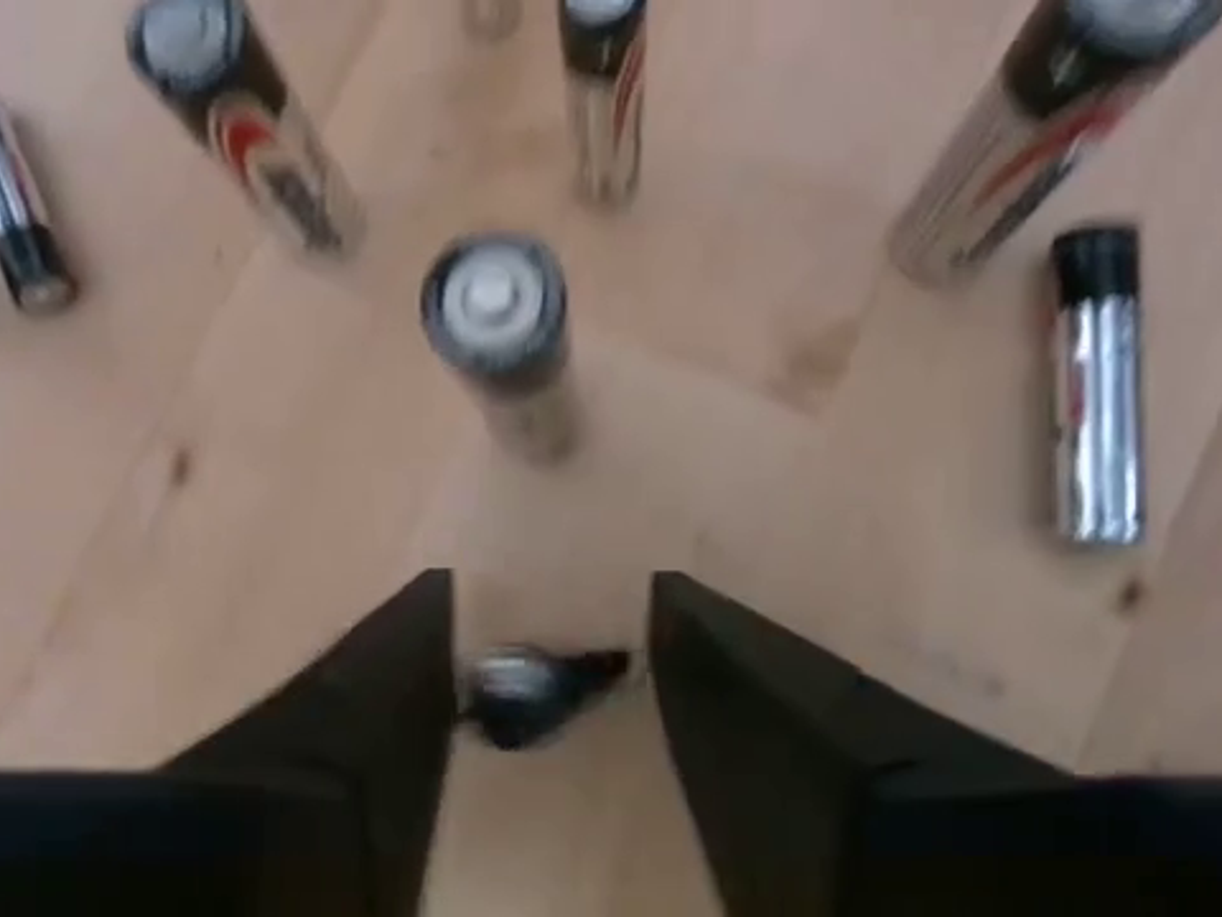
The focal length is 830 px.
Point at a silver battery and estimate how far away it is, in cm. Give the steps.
Pixel: (1098, 250)
Endpoints: (1094, 228), (1101, 546)
Size in the image = √((1101 − 1094)² + (546 − 228)²) = 318 px
Actual size ≈ 4.2 cm
Distance = focal length × actual size / size in the image = 830 × 4.2 / 318 = 11.0 cm
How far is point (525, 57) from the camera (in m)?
0.135
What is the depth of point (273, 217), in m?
0.120
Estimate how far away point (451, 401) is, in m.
0.126
